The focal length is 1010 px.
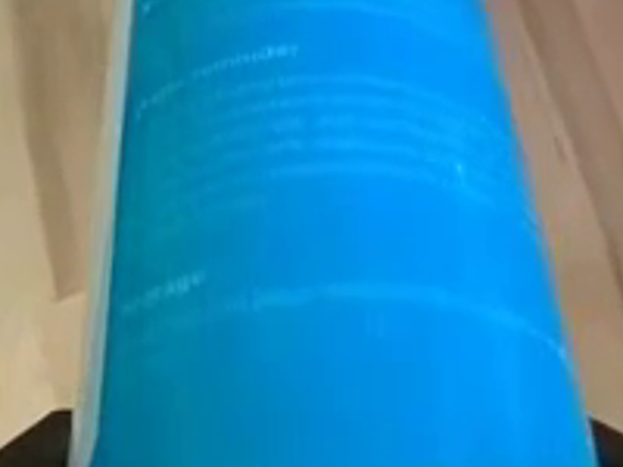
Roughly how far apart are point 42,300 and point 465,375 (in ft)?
0.529

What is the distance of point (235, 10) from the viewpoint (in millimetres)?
92

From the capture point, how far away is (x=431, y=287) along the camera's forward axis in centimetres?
7.5

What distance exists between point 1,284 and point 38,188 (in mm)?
23

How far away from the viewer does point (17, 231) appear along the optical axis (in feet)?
0.719

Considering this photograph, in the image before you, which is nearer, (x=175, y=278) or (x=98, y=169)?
(x=175, y=278)

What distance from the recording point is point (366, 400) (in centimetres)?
6.7

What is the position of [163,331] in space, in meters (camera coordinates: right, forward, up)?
(-0.011, 0.074, -0.007)

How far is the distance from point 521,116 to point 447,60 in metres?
0.107

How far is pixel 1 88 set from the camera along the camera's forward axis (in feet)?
0.732

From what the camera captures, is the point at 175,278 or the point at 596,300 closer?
the point at 175,278

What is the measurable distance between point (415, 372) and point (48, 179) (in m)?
0.164

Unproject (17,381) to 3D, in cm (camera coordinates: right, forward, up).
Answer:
(-6.5, 21.6, -3.3)

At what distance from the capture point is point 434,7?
9.7 centimetres

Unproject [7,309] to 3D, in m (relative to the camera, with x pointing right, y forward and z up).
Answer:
(-0.067, 0.218, -0.017)

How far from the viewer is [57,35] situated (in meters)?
0.221

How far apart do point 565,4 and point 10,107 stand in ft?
0.388

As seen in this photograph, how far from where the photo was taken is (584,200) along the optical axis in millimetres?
192

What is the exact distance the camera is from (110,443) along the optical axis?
73mm
